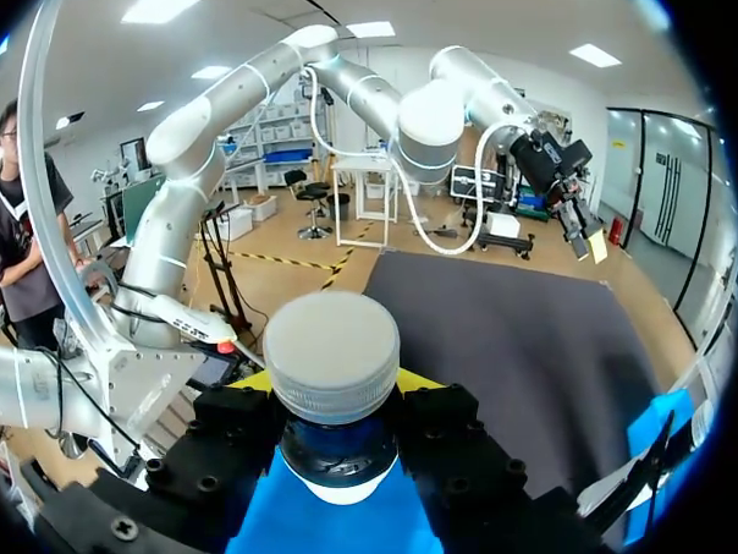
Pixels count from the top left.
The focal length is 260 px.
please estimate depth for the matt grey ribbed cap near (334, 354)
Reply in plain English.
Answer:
Along the camera's viewing axis, the matt grey ribbed cap near (334, 354) is 0.071 metres out.
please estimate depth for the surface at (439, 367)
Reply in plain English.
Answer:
Along the camera's viewing axis, the surface at (439, 367) is 0.339 metres out.
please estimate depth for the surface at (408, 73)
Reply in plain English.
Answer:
Along the camera's viewing axis, the surface at (408, 73) is 3.098 metres out.
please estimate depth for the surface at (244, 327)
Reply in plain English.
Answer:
Along the camera's viewing axis, the surface at (244, 327) is 1.356 metres out.
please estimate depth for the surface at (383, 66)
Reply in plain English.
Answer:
Along the camera's viewing axis, the surface at (383, 66) is 3.110 metres out.
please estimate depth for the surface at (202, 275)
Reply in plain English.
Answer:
Along the camera's viewing axis, the surface at (202, 275) is 1.865 metres out.
